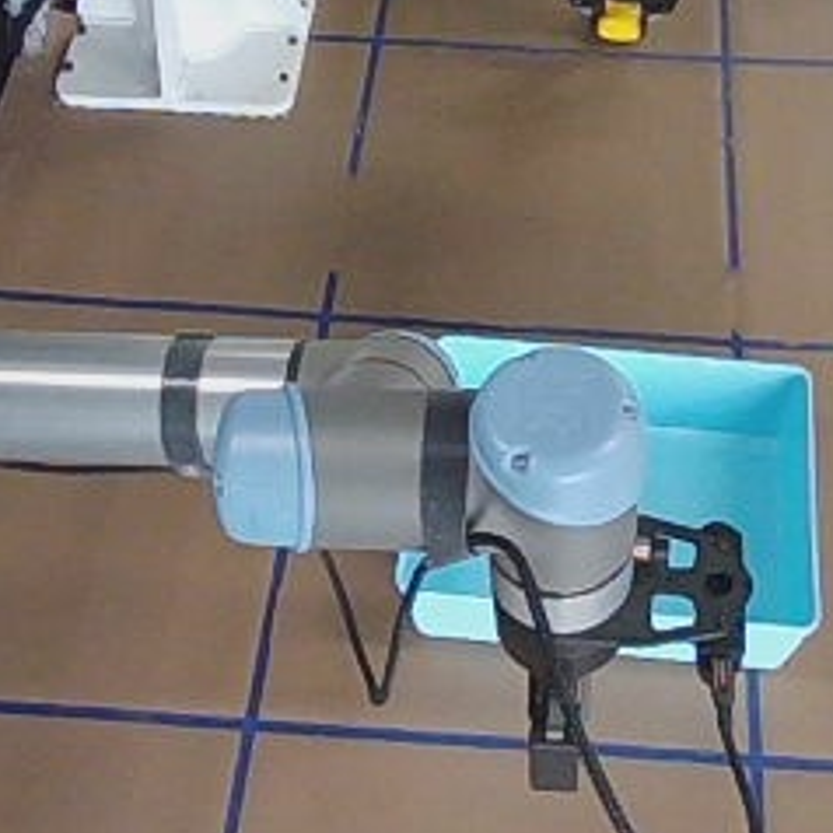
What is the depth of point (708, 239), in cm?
131.2
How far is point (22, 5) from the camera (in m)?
1.439
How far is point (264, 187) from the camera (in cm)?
135.2
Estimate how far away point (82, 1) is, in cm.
147.0
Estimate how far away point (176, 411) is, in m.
0.704
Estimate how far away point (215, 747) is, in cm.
101.2
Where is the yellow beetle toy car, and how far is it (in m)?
(621, 19), 1.458 m
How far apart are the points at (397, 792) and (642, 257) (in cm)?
57.8
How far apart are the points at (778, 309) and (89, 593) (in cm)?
68.8
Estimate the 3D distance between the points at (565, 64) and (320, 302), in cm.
42.2
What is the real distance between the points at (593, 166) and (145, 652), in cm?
67.1
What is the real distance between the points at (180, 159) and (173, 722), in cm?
61.7
